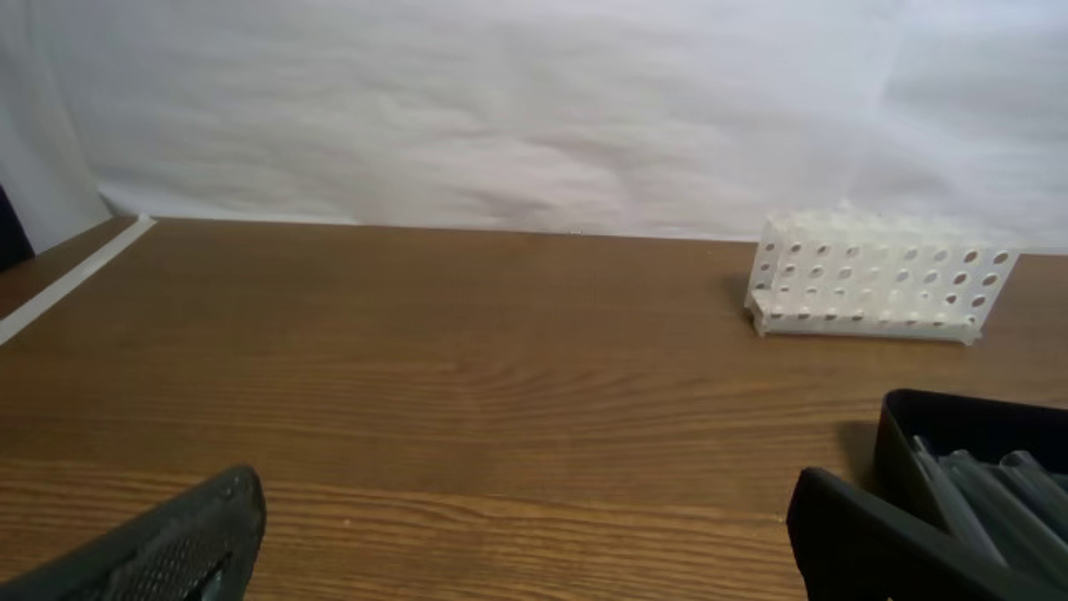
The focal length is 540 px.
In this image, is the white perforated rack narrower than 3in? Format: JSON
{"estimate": false}
